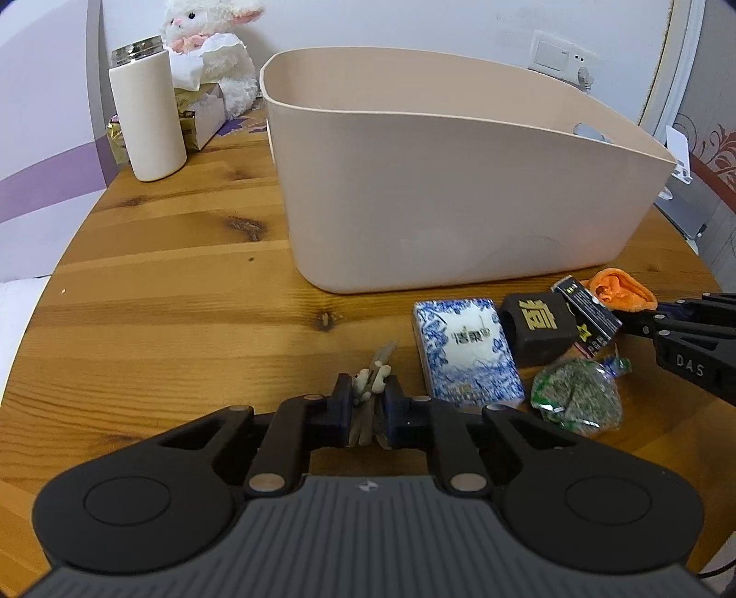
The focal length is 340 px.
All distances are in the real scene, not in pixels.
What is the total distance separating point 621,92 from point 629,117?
0.084m

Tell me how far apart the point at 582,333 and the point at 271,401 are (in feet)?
0.617

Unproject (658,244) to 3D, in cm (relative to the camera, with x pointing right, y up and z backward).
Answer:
(34.4, 6.3, -29.3)

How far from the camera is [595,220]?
18.2cm

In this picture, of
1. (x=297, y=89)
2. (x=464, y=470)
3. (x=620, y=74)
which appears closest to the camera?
(x=464, y=470)

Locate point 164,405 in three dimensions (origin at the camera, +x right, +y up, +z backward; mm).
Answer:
(-109, -57, -153)

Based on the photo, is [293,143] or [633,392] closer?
[293,143]

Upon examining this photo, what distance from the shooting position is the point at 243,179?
0.297 meters

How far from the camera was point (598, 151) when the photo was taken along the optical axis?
0.442ft

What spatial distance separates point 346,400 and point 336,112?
10.1 cm

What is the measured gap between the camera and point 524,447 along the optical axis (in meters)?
0.067

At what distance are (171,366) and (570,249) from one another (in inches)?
10.31

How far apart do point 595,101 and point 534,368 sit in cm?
27.0

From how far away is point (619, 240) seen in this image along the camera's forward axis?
0.697ft

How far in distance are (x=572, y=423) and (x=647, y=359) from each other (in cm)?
12.5

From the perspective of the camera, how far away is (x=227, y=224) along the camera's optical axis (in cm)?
25.1

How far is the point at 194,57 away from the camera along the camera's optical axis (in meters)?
0.299

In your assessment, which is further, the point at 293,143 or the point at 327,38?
the point at 327,38

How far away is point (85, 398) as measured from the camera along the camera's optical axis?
0.145m

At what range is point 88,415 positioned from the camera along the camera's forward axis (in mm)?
139

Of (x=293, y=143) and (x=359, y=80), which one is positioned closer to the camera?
(x=293, y=143)

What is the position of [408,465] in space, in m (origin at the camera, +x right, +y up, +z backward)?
(0.018, -0.078, -0.145)

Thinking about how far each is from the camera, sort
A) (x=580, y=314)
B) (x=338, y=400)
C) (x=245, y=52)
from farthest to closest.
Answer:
1. (x=245, y=52)
2. (x=580, y=314)
3. (x=338, y=400)
